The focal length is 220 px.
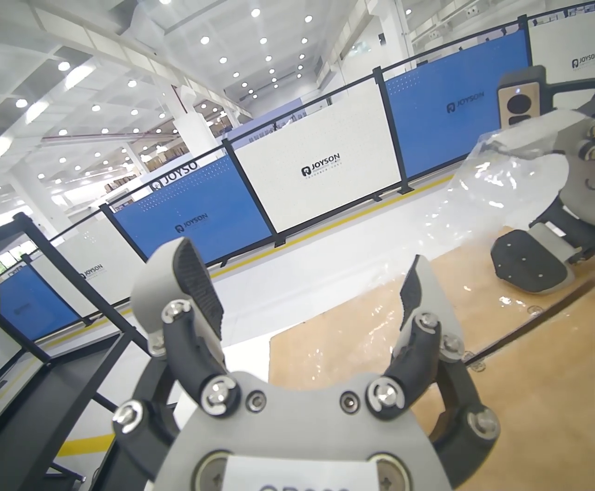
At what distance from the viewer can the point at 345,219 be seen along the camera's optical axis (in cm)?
244.2

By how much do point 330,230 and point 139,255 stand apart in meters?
2.170

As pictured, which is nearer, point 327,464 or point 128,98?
point 327,464

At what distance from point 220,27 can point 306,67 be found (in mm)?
2381

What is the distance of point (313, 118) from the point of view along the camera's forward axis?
2061 millimetres

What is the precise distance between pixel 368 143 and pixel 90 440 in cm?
310.7

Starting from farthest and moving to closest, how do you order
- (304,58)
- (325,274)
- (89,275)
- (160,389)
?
(304,58) > (89,275) > (325,274) > (160,389)

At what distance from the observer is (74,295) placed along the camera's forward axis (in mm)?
2591

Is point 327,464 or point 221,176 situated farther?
point 221,176

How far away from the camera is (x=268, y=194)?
7.767 feet

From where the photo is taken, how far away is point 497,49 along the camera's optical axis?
184.2cm

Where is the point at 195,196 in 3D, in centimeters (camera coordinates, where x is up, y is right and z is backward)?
(51.1, -109.8, -226.1)

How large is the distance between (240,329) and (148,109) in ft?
17.387

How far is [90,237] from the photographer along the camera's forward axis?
2.325 m

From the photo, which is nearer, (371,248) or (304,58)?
(371,248)

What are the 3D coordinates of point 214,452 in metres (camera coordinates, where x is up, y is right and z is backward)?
(-0.047, -0.020, -0.048)

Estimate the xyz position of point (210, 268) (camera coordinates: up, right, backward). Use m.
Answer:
(-0.287, -1.132, -2.739)

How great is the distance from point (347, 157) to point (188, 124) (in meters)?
3.516

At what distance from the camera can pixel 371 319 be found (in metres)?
0.228

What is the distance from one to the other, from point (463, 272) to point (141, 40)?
18.571ft

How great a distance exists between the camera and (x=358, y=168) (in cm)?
229.4

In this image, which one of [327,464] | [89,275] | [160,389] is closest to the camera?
[327,464]

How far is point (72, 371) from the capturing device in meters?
0.527
